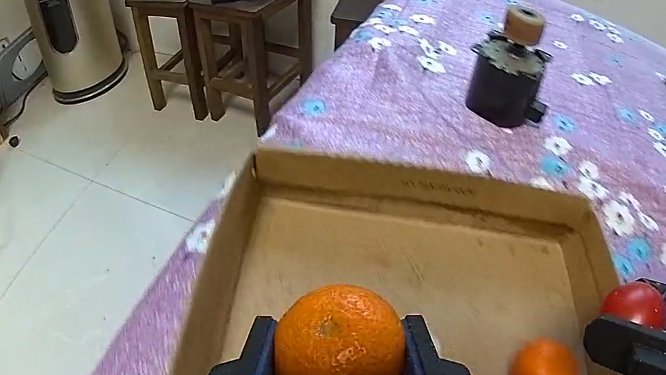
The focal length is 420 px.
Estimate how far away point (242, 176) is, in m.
0.202
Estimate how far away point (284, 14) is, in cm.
141.0
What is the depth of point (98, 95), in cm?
157.5
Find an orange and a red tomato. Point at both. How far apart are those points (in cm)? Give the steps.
Orange: pixel (341, 337), depth ≈ 10.1 cm
Red tomato: pixel (637, 302), depth ≈ 12.3 cm
Difference across the image ≈ 10.9 cm
Depth difference = 12.3 − 10.1 = 2.2 cm
Total distance = √(difference across the image² + depth difference²) = √(10.9² + 2.2²) = 11.1 cm
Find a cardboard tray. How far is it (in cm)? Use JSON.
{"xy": [500, 265], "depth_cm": 23.0}
